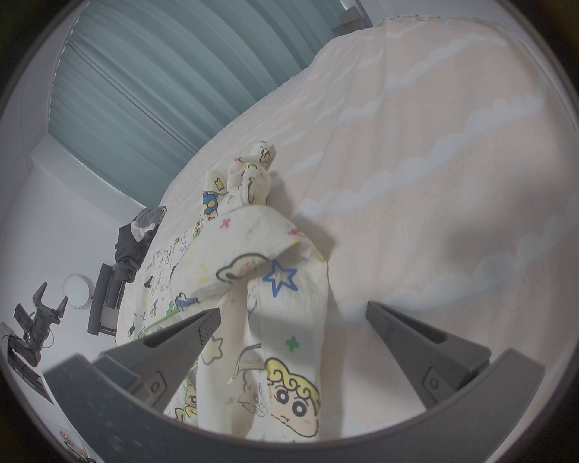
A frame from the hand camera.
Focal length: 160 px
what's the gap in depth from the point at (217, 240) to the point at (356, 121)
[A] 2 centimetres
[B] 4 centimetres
A

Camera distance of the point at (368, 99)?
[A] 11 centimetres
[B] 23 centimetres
A

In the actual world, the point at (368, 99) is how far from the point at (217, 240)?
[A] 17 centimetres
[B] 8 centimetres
A

